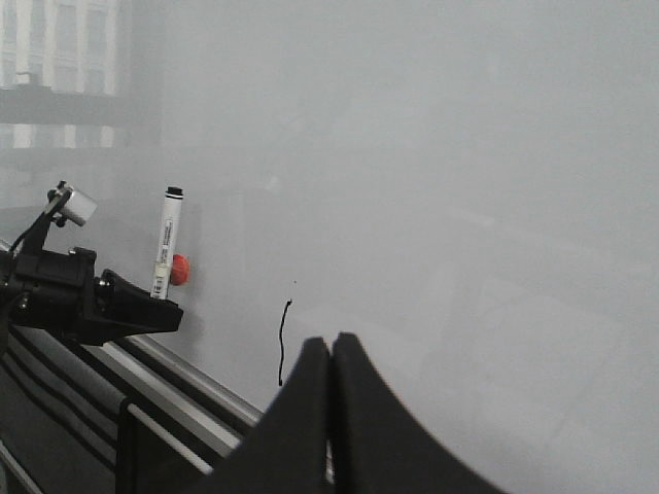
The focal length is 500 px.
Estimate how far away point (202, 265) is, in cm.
49.6
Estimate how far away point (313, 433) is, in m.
0.07
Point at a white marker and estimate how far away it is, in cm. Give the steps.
Position in the image: (172, 203)
Opposite edges: (159, 297), (175, 187)
Size in the image = sqrt((175 - 159)**2 + (297 - 187)**2) = 111 px
True size ~ 10.1 cm
Distance = focal length * true size / size in the image = 500 * 10.1 / 111 = 45.5 cm
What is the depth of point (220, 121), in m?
0.45
